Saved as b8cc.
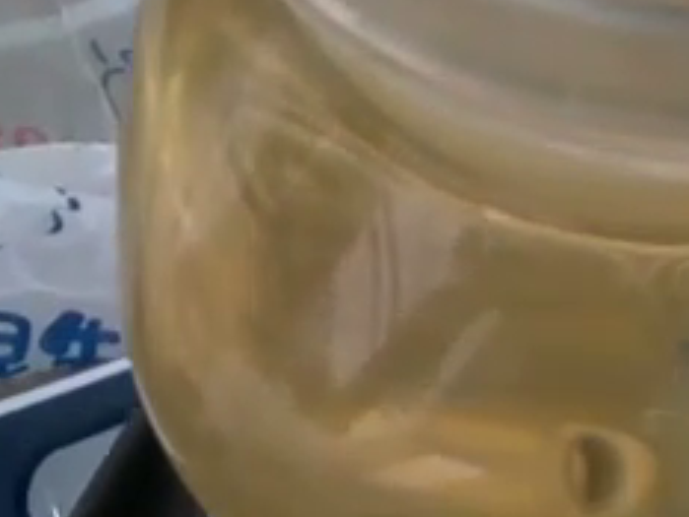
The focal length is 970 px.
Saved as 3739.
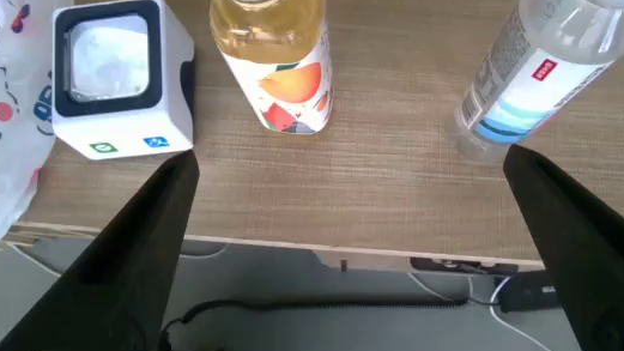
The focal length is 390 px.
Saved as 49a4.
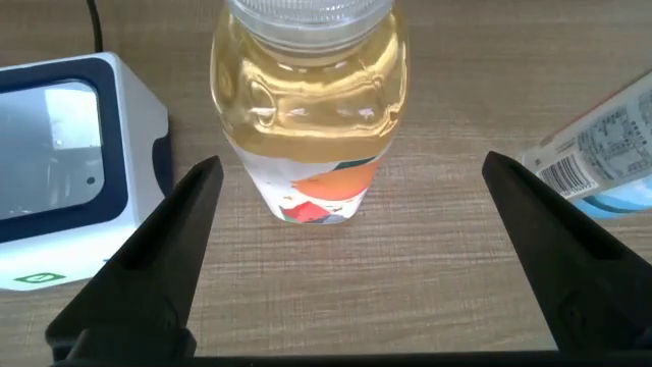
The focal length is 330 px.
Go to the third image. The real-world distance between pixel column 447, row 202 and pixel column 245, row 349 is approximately 156 mm.
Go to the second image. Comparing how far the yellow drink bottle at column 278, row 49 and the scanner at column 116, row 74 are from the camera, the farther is the scanner.
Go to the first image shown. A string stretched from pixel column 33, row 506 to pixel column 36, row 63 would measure 181 mm.
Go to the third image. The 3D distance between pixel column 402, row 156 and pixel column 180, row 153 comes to 154 mm.
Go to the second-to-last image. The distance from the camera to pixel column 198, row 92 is 355 mm.
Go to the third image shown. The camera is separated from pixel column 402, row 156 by 232 mm.
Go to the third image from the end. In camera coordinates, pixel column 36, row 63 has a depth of 329 mm.
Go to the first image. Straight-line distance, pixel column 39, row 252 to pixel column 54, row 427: 40 mm.
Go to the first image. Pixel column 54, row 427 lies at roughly 199 mm from the camera.
